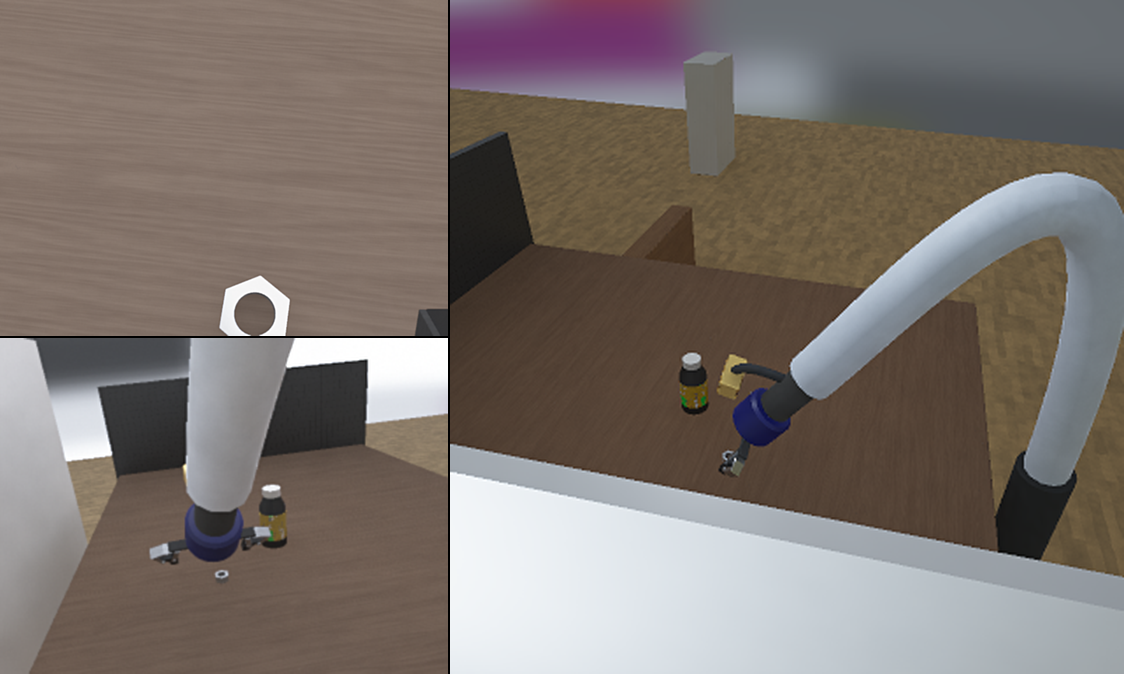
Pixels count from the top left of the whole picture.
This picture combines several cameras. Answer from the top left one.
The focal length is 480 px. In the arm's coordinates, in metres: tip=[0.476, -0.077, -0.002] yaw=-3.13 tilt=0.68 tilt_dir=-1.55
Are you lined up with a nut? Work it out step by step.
Nut: at (262, 290)
Where the gripper would land if lowered straight down: (210, 330)
Error right in the picture: about 0.016 m
Error up in the picture: about 0.011 m
Picture right, in the arm's axes = (cos(yaw), sin(yaw)) = (cos(-3.13), sin(-3.13)) = (-1.000, -0.012)
Picture up, in the arm's axes = (-sin(yaw), cos(yaw)) = (0.012, -1.000)
Move = error right * picture right + error up * picture up = 0.016 * (-1.000, -0.012) + 0.011 * (0.012, -1.000) = (-0.016, -0.011) m
Goal = tip + move = (0.476, -0.077) + (-0.016, -0.011) = (0.460, -0.088) m
Length of the move = sqrt((-0.016)^2 + (-0.011)^2) = 0.019 m
Lined up (within 0.02 m)? 0.019 < 0.02, so yes
